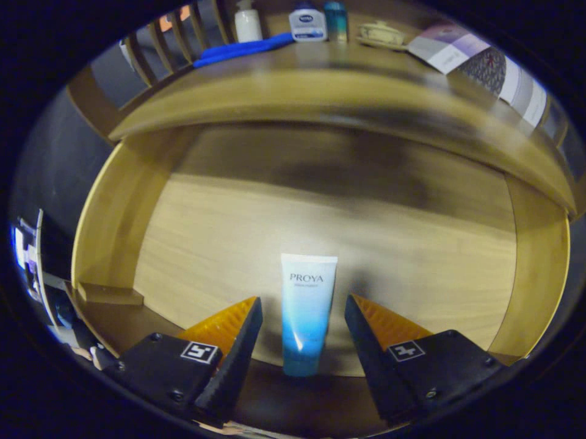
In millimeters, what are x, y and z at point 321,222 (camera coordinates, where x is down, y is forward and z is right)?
(4, 186, 27)

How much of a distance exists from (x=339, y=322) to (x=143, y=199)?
27.4cm

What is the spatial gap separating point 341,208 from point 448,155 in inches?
7.58

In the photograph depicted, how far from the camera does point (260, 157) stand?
0.745ft

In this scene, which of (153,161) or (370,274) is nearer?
(370,274)

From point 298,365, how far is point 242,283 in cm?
10.3

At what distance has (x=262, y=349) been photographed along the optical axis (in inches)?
5.71

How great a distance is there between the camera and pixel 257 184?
212 millimetres

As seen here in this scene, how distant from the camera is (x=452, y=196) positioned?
0.566 feet

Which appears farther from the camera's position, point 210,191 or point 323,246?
point 210,191

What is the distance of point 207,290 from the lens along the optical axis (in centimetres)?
17.2

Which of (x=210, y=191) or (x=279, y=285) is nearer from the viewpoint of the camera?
(x=279, y=285)

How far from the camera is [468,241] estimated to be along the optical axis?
0.494 feet

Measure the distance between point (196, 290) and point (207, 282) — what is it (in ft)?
0.058

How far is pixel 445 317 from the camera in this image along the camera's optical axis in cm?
12.8

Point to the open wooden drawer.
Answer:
(112, 207)

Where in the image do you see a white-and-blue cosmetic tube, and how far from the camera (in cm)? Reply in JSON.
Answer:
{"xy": [306, 311], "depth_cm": 13.6}

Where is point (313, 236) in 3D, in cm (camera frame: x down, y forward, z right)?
(1.9, 18.1, 1.9)

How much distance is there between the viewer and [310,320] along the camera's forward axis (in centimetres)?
13.3

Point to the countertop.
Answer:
(300, 74)
